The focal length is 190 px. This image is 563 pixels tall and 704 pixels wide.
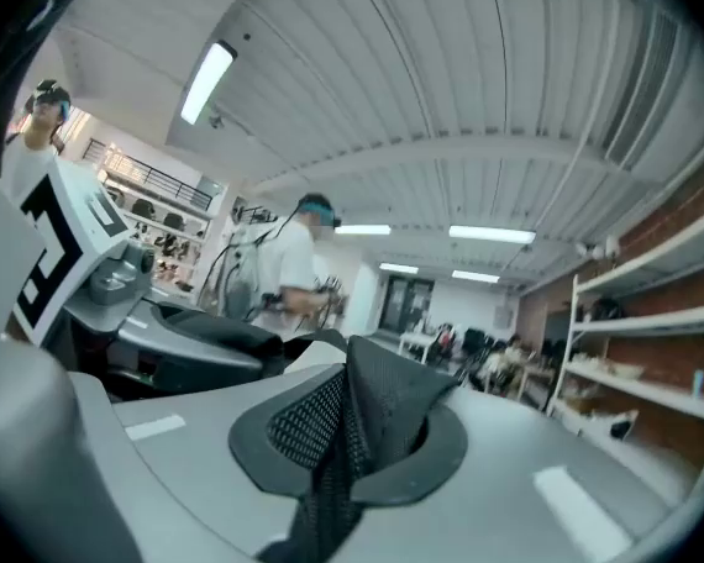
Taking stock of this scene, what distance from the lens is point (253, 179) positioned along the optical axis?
3194 millimetres

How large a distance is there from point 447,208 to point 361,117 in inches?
74.87

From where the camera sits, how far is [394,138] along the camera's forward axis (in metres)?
1.706

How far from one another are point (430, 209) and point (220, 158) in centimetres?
386.7

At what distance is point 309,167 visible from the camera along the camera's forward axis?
2.502 meters

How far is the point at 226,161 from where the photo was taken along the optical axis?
8.576 ft

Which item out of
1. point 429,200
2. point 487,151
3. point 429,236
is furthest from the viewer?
point 429,236

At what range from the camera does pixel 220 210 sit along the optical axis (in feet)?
9.632

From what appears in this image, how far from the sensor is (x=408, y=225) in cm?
378.2

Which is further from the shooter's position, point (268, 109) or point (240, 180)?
point (240, 180)

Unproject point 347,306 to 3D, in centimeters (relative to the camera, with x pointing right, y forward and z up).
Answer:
(-12.5, 537.8, -73.9)

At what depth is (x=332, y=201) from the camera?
357.3 cm

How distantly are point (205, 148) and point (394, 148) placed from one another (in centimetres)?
313.5

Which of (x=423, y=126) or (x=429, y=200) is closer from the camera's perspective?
(x=423, y=126)

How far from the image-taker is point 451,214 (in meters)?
2.838

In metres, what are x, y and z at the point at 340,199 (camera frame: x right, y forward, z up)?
(-0.227, 3.388, 1.586)

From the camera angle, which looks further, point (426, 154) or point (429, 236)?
point (429, 236)

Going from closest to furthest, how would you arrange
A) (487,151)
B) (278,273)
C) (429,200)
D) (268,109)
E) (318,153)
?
(278,273) → (487,151) → (268,109) → (318,153) → (429,200)

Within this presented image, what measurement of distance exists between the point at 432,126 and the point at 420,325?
428.4 cm

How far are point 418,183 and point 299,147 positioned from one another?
173.4 centimetres

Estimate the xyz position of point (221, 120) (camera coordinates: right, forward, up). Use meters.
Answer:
(-1.408, 1.343, 1.720)

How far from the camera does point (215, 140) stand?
2.051 meters

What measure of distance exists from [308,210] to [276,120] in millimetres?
1832
